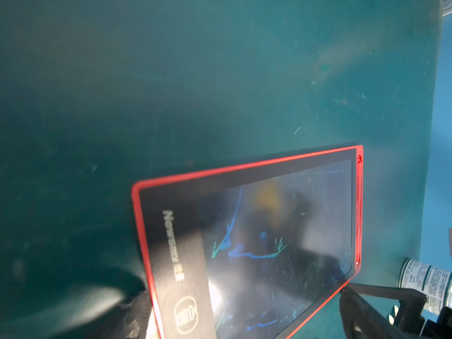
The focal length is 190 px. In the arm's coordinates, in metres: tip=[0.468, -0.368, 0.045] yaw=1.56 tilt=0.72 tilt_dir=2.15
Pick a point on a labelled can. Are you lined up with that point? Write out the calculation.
Labelled can: at (422, 277)
Spot straight below the gripper: (219, 266)
Offset right in the picture ≈ 0.359 m
Offset up in the picture ≈ -0.116 m
Picture right, in the arm's axes = (cos(yaw), sin(yaw)) = (cos(1.56), sin(1.56)) = (0.011, 1.000)
Picture up, in the arm's axes = (-sin(yaw), cos(yaw)) = (-1.000, 0.011)
Move = offset right × picture right + offset up × picture up = 0.359 × (0.011, 1.000) + (-0.116) × (-1.000, 0.011) = (0.120, 0.358) m
New position = tip + move = (0.468, -0.368) + (0.120, 0.358) = (0.588, -0.010) m
Length of the move = √(0.120² + 0.358²) = 0.378 m
Lined up (within 0.02 m)? 0.378 ≥ 0.02, so no
